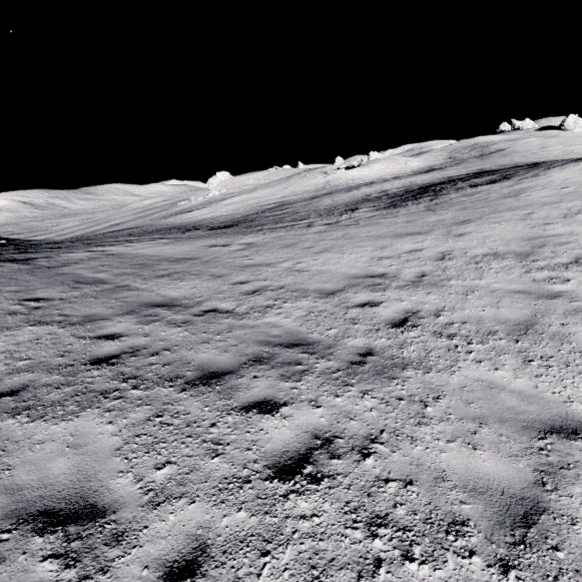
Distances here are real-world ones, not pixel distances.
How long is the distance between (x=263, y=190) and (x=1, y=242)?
1220 inches

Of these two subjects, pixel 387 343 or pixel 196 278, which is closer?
pixel 387 343

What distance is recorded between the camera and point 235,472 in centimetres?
357

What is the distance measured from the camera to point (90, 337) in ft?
22.0

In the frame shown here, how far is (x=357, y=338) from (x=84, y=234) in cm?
6351

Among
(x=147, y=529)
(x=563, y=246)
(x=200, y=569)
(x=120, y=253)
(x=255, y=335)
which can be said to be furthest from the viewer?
(x=120, y=253)

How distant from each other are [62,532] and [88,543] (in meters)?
0.31

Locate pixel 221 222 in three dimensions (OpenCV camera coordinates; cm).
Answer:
(-616, -607, 2826)

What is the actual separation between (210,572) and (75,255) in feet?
57.5

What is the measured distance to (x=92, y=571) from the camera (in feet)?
8.79

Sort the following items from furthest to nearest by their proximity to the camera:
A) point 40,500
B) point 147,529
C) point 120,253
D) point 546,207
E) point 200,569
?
point 120,253, point 546,207, point 40,500, point 147,529, point 200,569

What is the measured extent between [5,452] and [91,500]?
1502 millimetres

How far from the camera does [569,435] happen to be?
406 cm

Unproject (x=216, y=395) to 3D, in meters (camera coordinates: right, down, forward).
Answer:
(-1.11, 1.56, 4.79)

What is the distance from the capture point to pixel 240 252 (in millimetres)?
13729

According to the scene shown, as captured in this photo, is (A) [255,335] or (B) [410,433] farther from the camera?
(A) [255,335]

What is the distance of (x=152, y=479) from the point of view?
3.47m

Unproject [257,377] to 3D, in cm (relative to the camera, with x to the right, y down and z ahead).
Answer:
(-54, 140, 524)

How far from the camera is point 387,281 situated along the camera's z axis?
29.2ft

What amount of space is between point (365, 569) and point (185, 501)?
1.78 metres

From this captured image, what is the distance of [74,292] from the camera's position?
31.6ft

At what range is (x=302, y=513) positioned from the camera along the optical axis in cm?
316

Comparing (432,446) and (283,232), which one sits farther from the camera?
(283,232)
